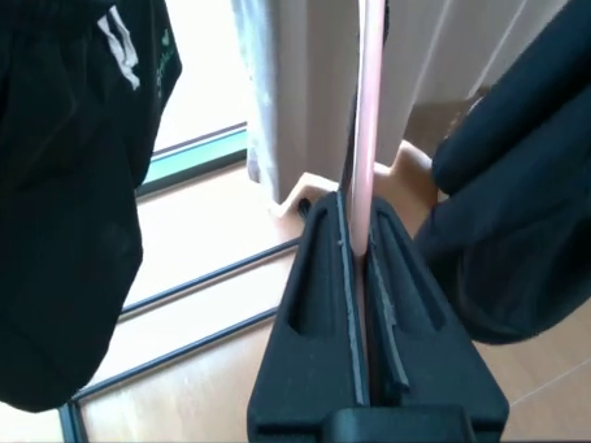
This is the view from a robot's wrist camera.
Camera-wise, the spot at pixel (201,177) or the spot at pixel (400,75), which is closer?

spot at pixel (400,75)

What distance is the spot at pixel (334,42) from the camera at (metres)? Digits only.

0.827

What's the camera-distance offset of the spot at pixel (195,139) beyond the spot at pixel (444,26) (metres)? Digits only.

0.453

Determine whether the spot at pixel (278,217) is positioned at a distance of less than 0.6 meters from the camera. Reply YES or NO.

NO

quick q: the spot at pixel (544,431) under 2 meters from the cam? Reply YES or NO.

YES

Can you estimate how far the spot at pixel (334,42) is from the spot at pixel (444,26) (metres)? Digits only.

0.244

How much is the distance from the spot at pixel (278,217) to the spot at pixel (400,75) (metres)? Digits only.

0.520

